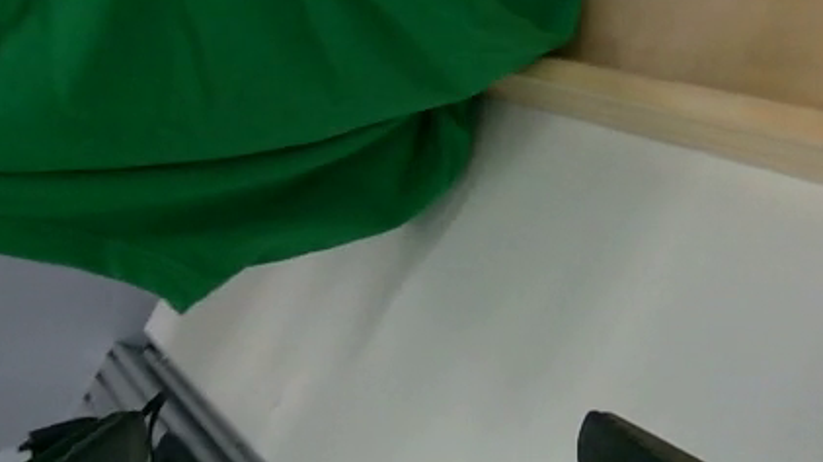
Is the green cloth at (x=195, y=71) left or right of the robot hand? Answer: For the green cloth at (x=195, y=71), it's left.
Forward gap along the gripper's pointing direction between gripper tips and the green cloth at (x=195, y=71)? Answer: 10.5 inches in the pointing direction.
